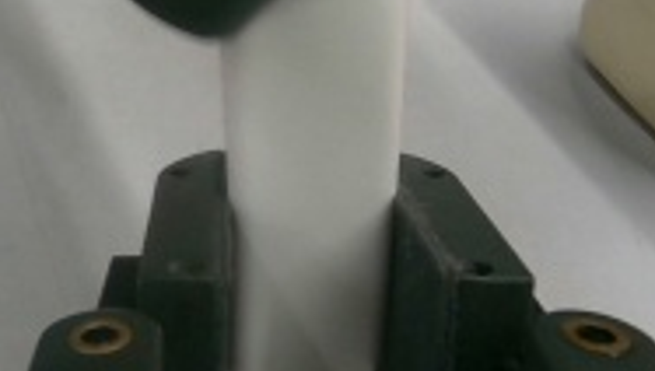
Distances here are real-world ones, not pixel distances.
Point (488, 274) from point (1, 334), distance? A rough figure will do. About 12 cm, straight-line.
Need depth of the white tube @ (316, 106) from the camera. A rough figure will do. It's roughly 8 cm from the lens.
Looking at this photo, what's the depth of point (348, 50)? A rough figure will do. I'd estimate 8 cm.
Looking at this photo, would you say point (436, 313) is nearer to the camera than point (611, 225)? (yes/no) yes
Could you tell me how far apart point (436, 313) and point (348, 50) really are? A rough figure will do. Estimated: 3 cm.
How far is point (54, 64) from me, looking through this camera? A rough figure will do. I'd say 21 cm.
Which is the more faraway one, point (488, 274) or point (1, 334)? That's point (1, 334).
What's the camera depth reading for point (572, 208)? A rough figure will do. That's 22 cm.
